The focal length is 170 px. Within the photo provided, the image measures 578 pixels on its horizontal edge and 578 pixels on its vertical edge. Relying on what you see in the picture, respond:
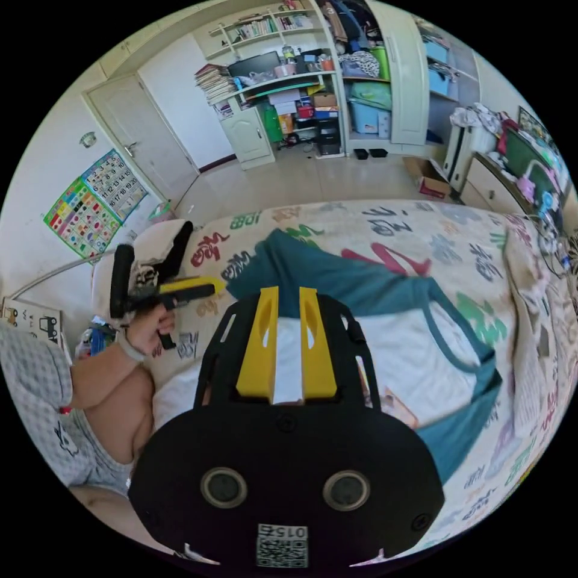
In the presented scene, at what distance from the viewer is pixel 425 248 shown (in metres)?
0.283

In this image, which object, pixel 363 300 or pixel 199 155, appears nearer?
pixel 363 300

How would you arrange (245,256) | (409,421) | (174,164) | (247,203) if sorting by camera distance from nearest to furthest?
(409,421)
(245,256)
(247,203)
(174,164)

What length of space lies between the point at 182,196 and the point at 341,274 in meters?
2.361

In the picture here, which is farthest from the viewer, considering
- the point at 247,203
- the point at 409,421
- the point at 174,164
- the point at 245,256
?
the point at 174,164

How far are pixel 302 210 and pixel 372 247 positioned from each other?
0.205 metres

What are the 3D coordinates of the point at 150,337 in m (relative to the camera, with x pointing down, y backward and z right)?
(0.074, -0.225, -0.235)

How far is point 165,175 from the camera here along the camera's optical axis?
55.78 inches

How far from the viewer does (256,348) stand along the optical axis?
0.076 meters

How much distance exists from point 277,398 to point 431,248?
418 millimetres

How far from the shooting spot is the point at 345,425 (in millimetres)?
43

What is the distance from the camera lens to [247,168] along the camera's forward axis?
1543 millimetres

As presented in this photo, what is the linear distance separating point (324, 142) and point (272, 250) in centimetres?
160.0

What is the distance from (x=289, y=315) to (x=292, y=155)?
1.932 metres

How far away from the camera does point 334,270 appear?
1.006 feet

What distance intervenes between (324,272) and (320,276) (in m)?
0.011

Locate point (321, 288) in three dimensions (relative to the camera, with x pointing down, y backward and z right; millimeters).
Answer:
(-9, -297, 56)

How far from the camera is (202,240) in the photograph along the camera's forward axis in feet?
1.454

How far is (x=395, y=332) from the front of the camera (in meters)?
0.235

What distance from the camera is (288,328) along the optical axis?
0.281m

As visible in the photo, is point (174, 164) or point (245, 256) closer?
point (245, 256)

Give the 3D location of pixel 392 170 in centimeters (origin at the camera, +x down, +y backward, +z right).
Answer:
(-104.5, -105.4, 86.9)

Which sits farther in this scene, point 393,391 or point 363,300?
point 363,300
